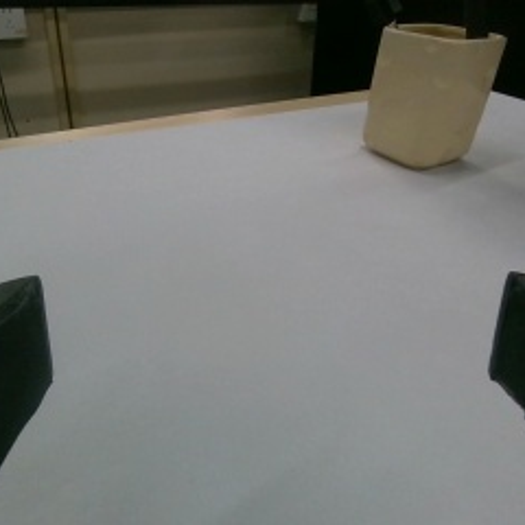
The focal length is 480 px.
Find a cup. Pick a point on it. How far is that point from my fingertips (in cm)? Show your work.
Where the fingertips would meet: at (264, 294), depth ≈ 11.4 cm
Cup: at (434, 64), depth ≈ 37.4 cm
Ahead = object depth − fingertip depth = 37.4 − 11.4 = 26.0 cm
Right of the fingertips ≈ 15.7 cm
Down from the fingertips ≈ -16.5 cm
Total distance = √(ahead² + right² + down²) = √(26.0² + 15.7² + (-16.5)²) = 34.6 cm
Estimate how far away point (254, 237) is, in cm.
32.0
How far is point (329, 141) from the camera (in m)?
0.479
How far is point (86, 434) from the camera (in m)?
0.190
